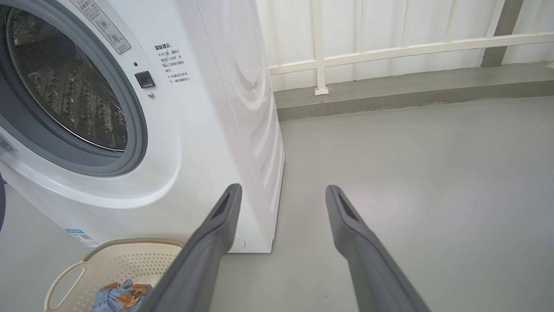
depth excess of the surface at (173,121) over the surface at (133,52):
4.6 cm.
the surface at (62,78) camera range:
54.3 cm.
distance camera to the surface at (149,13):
22.9 cm.
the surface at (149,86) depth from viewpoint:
30.0 cm.
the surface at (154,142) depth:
36.5 cm.
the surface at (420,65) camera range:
106.9 cm.
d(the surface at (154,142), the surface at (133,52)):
14.7 cm.
